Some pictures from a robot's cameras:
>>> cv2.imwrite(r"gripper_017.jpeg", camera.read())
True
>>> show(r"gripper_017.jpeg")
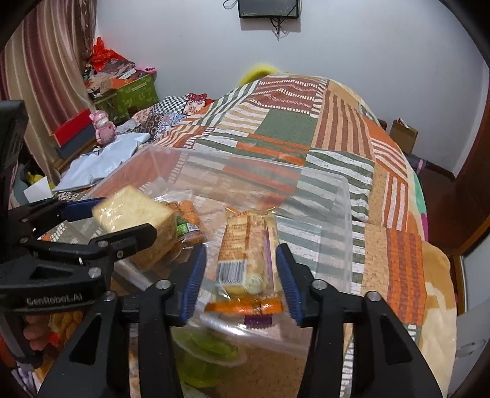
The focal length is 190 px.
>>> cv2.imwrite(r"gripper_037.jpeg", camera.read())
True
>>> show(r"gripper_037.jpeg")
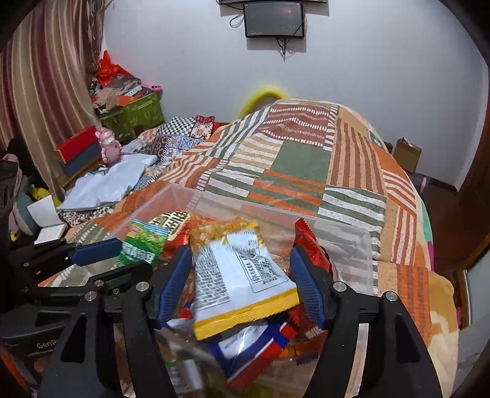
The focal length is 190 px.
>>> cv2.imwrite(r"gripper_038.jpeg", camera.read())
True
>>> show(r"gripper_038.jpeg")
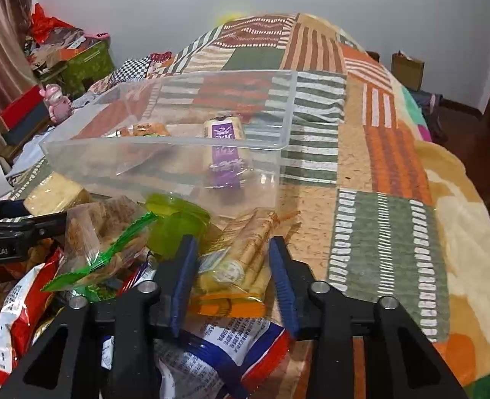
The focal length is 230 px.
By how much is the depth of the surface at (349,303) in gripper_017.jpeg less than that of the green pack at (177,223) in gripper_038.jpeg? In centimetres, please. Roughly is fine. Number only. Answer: 8
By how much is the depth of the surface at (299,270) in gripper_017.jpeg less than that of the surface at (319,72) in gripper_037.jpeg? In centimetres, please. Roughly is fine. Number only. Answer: 92
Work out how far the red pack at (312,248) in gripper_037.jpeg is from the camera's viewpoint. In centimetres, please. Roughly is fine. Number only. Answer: 15
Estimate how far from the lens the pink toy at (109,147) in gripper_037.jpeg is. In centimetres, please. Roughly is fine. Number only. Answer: 80
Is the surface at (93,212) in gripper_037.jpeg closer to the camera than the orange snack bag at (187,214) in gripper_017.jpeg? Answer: No.
